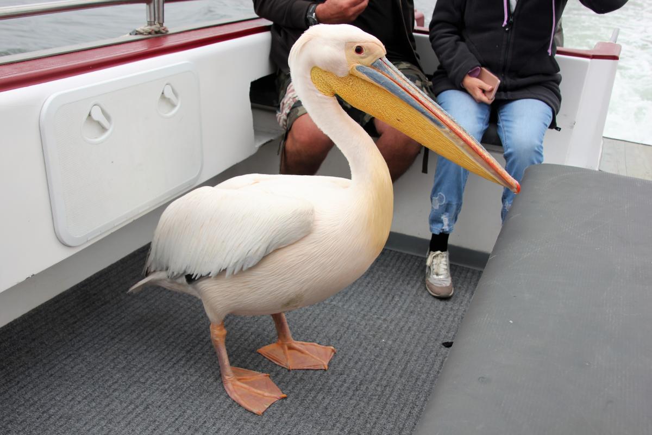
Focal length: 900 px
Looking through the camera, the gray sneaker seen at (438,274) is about 241.2 cm away.
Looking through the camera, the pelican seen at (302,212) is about 173.1 cm away.
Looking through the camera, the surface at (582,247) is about 150.3 cm away.
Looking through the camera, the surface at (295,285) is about 178.1 cm away.
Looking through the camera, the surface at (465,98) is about 234.8 cm away.
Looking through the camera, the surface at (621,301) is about 138.3 cm away.
